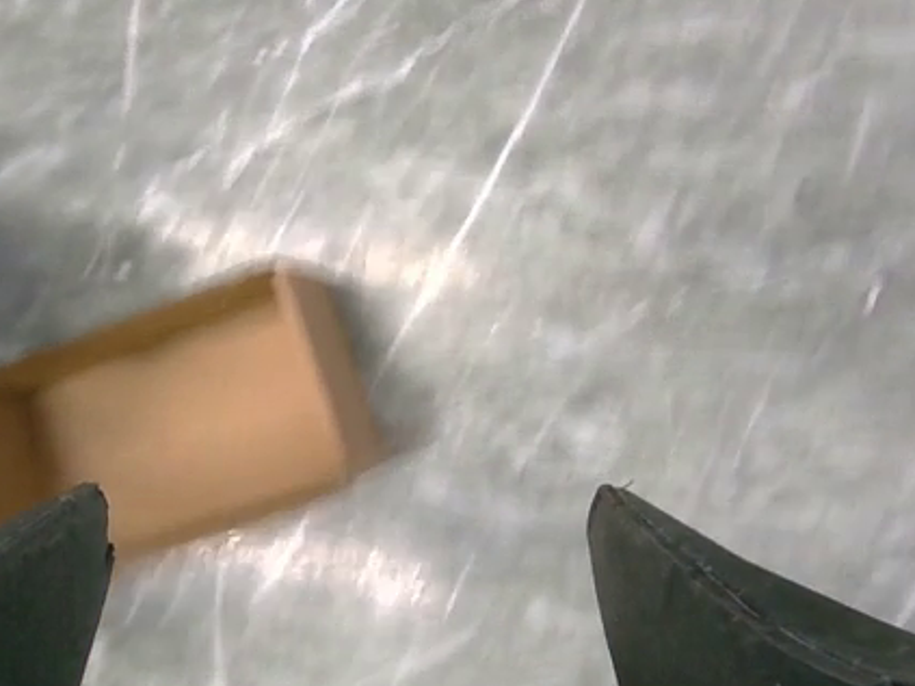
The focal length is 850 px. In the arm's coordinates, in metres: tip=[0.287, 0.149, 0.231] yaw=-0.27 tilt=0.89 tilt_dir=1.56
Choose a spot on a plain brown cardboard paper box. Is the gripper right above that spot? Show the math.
Plain brown cardboard paper box: pixel (215, 412)
Spot straight below the gripper: (530, 432)
Gap right in the picture ≈ -0.148 m
Gap up in the picture ≈ 0.007 m
Picture right, in the arm's axes = (cos(yaw), sin(yaw)) = (cos(-0.27), sin(-0.27)) = (0.964, -0.267)
Picture up, in the arm's axes = (-sin(yaw), cos(yaw)) = (0.267, 0.964)
Move = gap right × picture right + gap up × picture up = -0.148 × (0.964, -0.267) + 0.007 × (0.267, 0.964) = (-0.141, 0.046) m
New position = tip + move = (0.287, 0.149) + (-0.141, 0.046) = (0.146, 0.195) m
Length of the move = √((-0.141)² + 0.046²) = 0.148 m
Lined up (within 0.02 m)? 0.148 ≥ 0.02, so no
